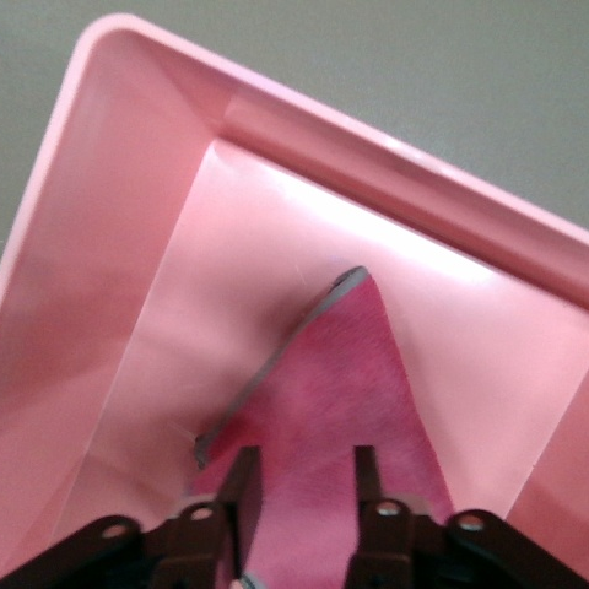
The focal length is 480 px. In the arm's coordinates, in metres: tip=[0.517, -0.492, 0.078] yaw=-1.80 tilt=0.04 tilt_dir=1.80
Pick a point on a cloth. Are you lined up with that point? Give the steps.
Cloth: at (331, 393)
Where the gripper would land: (319, 402)
Gap right in the picture: about 0.006 m
Gap up in the picture: about 0.005 m
Picture right, in the arm's axes = (cos(yaw), sin(yaw)) = (cos(-1.80), sin(-1.80)) = (-0.227, -0.974)
Picture up, in the arm's axes = (-sin(yaw), cos(yaw)) = (0.974, -0.227)
Move = gap right * picture right + gap up * picture up = 0.006 * (-0.227, -0.974) + 0.005 * (0.974, -0.227) = (0.004, -0.007) m
New position = tip + move = (0.517, -0.492) + (0.004, -0.007) = (0.521, -0.499) m
Distance to move = sqrt(0.004^2 + (-0.007)^2) = 0.008 m
Lined up (within 0.02 m)? 0.008 < 0.02, so yes
